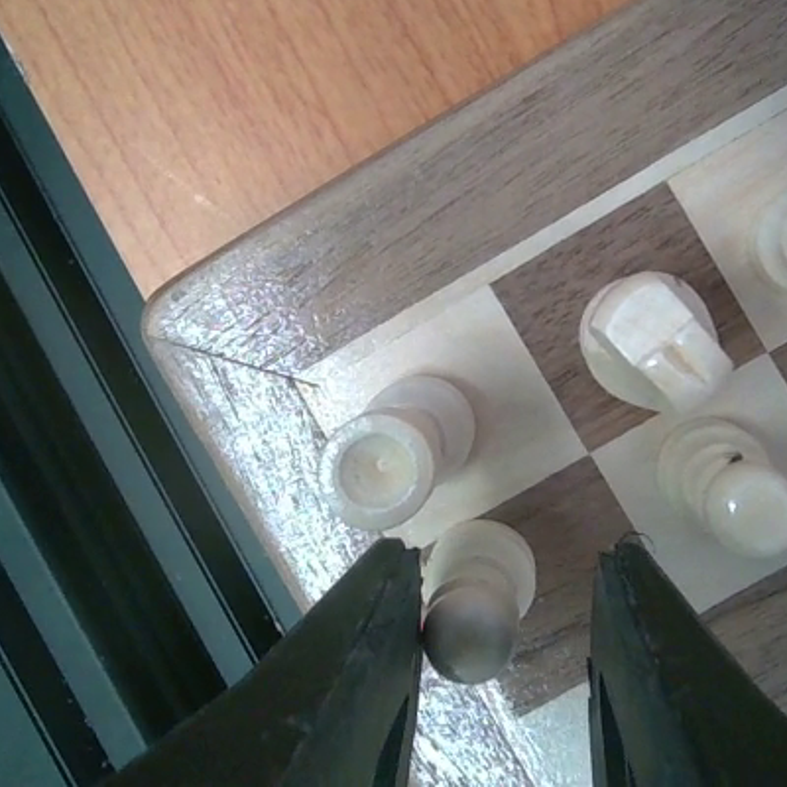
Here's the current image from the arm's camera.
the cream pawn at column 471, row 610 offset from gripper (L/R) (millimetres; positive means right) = -5
